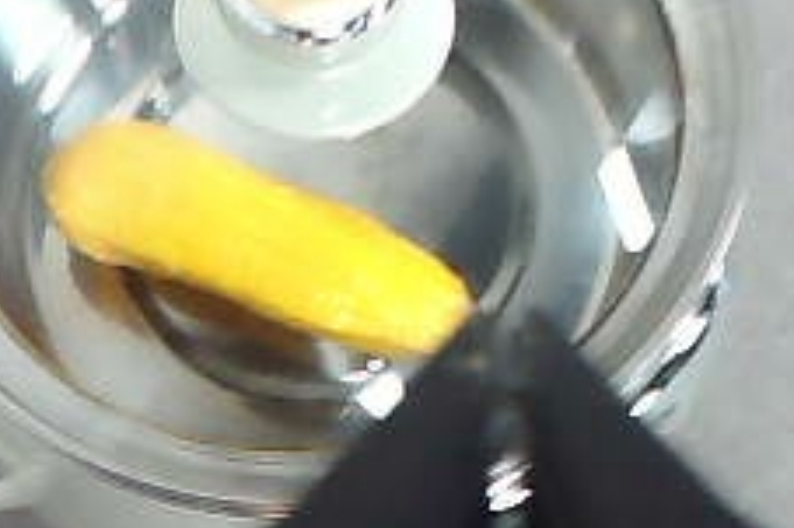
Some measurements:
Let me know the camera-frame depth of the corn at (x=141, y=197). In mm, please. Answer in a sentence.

Looking through the camera, the corn at (x=141, y=197) is about 461mm away.

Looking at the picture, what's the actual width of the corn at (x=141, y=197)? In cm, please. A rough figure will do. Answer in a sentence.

In reality, the corn at (x=141, y=197) is 4cm wide.

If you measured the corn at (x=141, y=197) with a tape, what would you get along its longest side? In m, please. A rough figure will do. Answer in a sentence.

Judging from the image, the corn at (x=141, y=197) is about 0.13m long.

